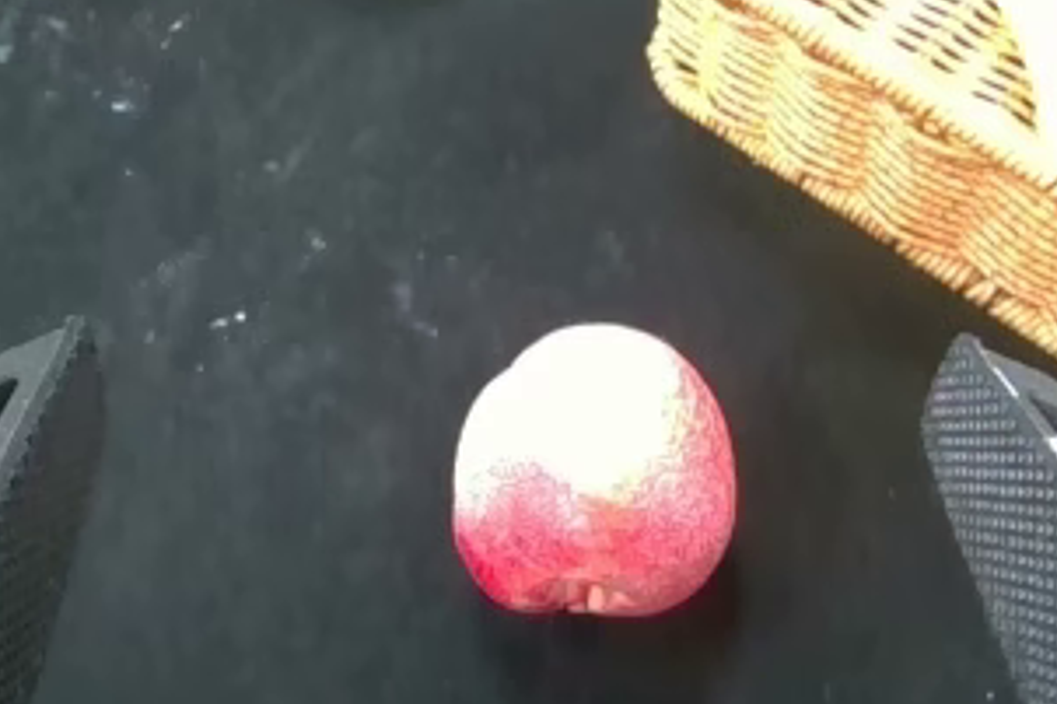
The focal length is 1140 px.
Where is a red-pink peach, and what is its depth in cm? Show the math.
Position in the image: (596, 467)
Edges: (595, 323), (595, 614)
Size in pixels = 614 − 323 = 291 px
Physical size ≈ 6.9 cm
Distance = focal length × physical size / size in pixels = 1140 × 6.9 / 291 = 27.0 cm
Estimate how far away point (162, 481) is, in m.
0.338
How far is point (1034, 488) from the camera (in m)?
0.101
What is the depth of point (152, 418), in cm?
34.6
